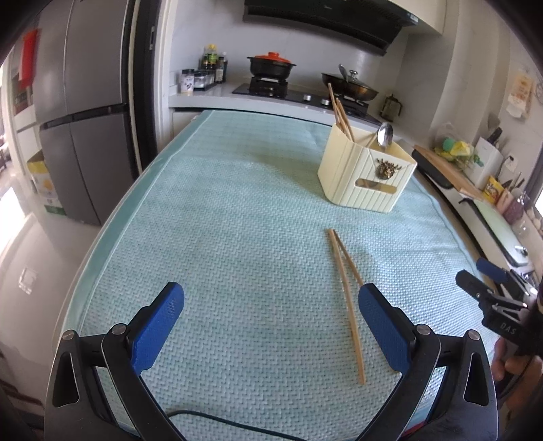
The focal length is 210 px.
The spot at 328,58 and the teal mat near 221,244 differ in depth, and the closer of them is the teal mat near 221,244.
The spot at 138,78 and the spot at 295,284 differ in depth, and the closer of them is the spot at 295,284.
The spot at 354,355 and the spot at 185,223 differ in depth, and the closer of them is the spot at 354,355.
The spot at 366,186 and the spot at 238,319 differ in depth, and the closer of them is the spot at 238,319.
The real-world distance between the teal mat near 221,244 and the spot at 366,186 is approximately 10.5 inches.
